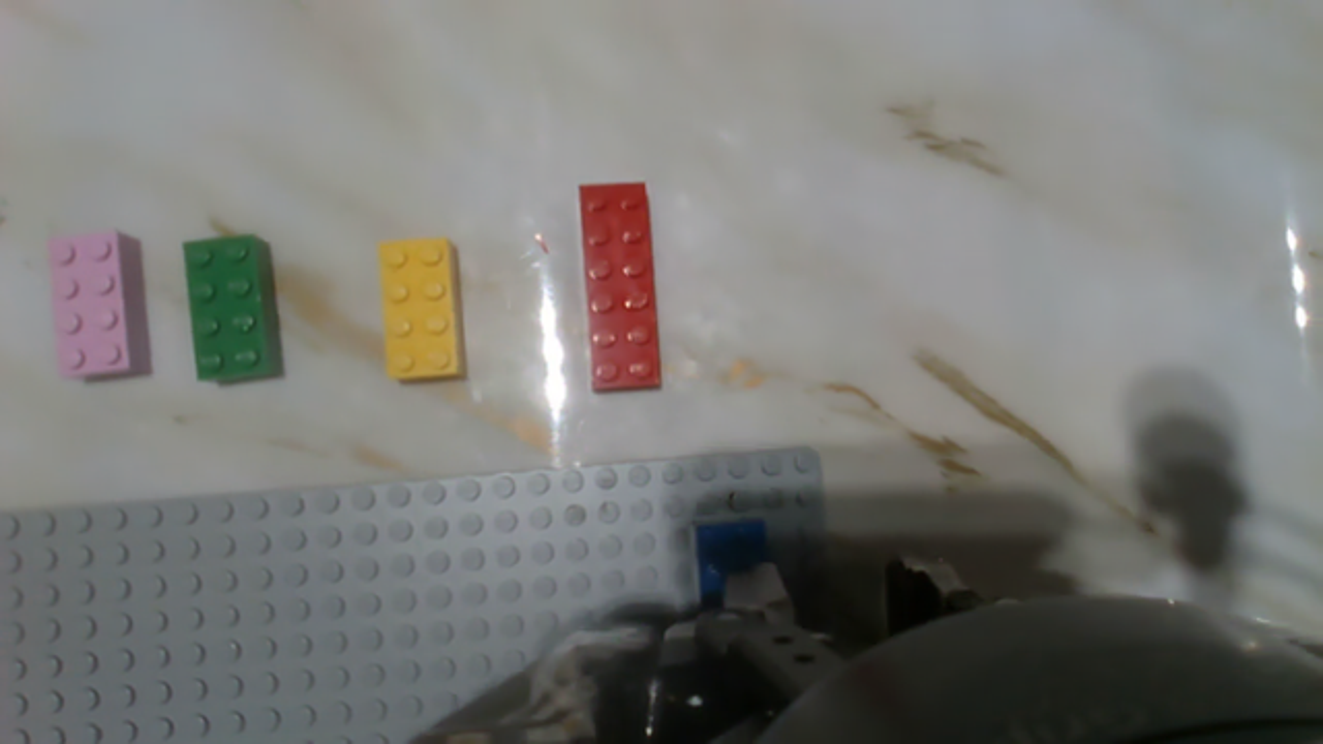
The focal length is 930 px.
Prompt: will need to grip the longer red brick at (619, 288), how wide is it
Answer in mm.
Response: 16

Prompt: Estimate the camera's range to the pink brick at (98, 304). Answer in mm.
Response: 214

Prompt: How long do you think the yellow brick at (420, 311) is? Answer in mm.
Response: 32

Prompt: The pink brick at (98, 304) — real length? Answer in mm.
Response: 32

Prompt: From this vantage point, how far off is the yellow brick at (420, 311)? Answer in mm.
Response: 217

